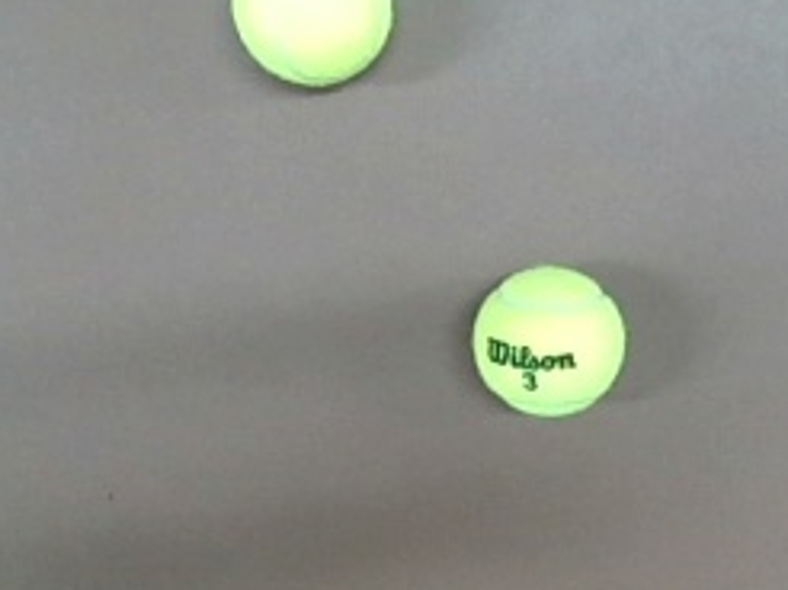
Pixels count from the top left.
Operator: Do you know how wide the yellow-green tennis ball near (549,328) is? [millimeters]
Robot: 67 mm
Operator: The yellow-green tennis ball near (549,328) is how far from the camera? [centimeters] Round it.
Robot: 54 cm
